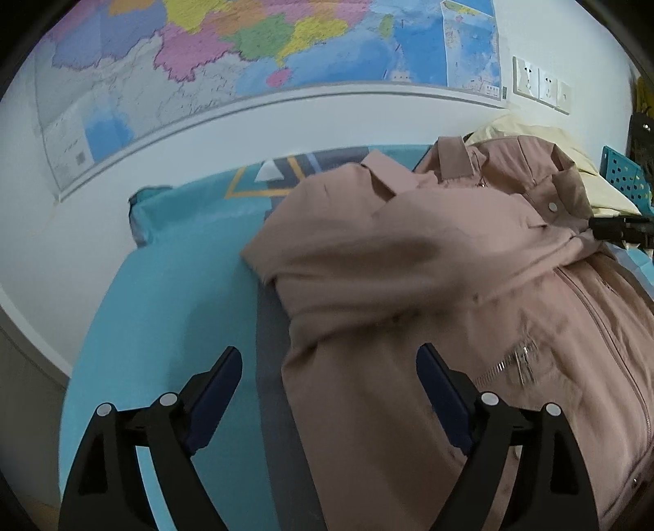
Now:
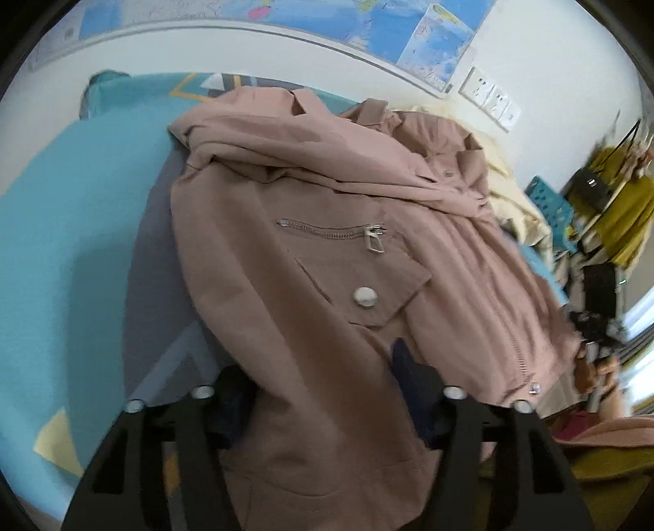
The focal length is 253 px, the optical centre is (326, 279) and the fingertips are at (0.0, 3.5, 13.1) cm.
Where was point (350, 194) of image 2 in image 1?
[486, 306]
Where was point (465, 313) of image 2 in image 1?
[608, 412]
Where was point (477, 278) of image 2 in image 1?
[615, 354]
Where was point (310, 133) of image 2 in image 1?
[424, 243]
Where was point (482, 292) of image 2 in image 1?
[620, 371]
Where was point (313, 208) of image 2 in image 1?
[459, 353]
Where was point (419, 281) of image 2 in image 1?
[573, 406]
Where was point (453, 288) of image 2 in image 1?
[598, 389]
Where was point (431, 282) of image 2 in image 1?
[583, 398]
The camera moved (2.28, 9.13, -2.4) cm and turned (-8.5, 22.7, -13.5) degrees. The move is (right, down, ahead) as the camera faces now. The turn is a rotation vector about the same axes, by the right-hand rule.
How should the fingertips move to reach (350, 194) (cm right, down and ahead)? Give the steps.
Same point in image 1: (486, 306)
Lens distortion: too large to triangulate
Depth by eye ~ 22.2 cm
Right of the camera ~ 2.1 cm
Down from the camera ~ -7.7 cm
Offset = (right, down, depth) - fingertips = (2.1, -7.7, 22.2) - (0.0, 3.5, 13.1) = (2.1, -11.2, 9.1) cm
Between the fingers? no
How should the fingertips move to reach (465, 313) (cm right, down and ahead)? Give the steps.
Same point in image 1: (608, 412)
Lens distortion: too large to triangulate
Depth by eye ~ 17.0 cm
Right of the camera ~ 10.5 cm
Down from the camera ~ 2.6 cm
Offset = (right, down, depth) - fingertips = (10.5, 2.6, 17.0) - (0.0, 3.5, 13.1) = (10.5, -0.9, 3.9) cm
Between the fingers? no
